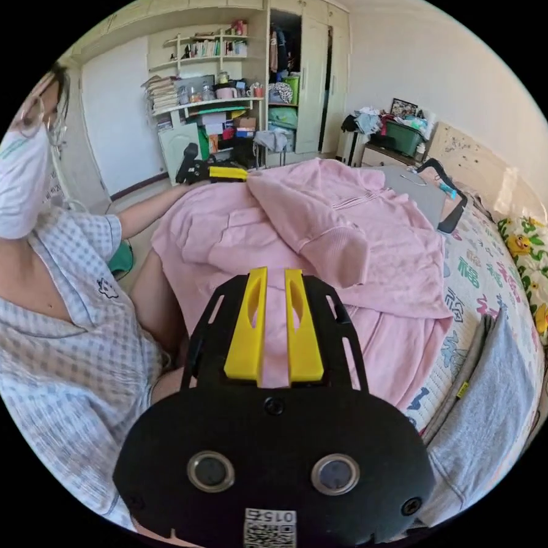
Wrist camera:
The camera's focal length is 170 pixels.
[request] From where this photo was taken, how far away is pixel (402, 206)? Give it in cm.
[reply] 46.9
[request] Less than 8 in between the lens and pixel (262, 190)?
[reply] Nope
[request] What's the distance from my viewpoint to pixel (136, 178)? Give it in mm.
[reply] 1968
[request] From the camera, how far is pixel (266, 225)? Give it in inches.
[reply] 13.8
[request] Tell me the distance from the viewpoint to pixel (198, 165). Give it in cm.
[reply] 45.6
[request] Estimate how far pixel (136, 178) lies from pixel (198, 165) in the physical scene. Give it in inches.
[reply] 107.1
